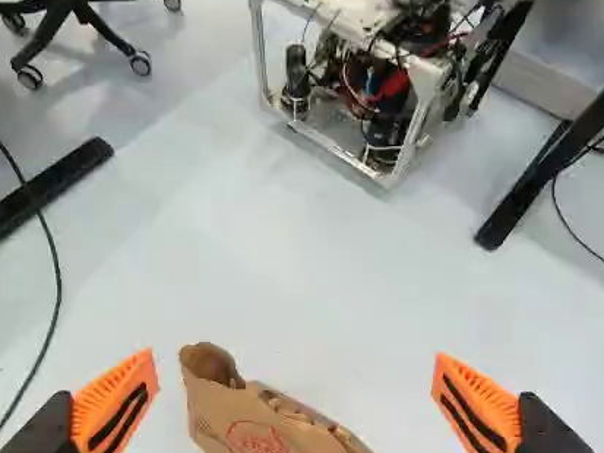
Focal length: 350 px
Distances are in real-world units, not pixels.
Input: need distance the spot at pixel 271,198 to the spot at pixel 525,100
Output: 95.4 cm.
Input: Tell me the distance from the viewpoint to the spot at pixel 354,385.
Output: 77.5 cm.
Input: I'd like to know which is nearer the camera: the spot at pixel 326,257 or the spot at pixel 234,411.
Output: The spot at pixel 234,411.
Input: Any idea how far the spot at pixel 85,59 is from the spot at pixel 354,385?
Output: 149.2 cm.
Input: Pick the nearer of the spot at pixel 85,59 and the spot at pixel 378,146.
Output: The spot at pixel 378,146.
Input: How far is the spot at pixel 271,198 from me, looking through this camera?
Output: 106.2 cm.
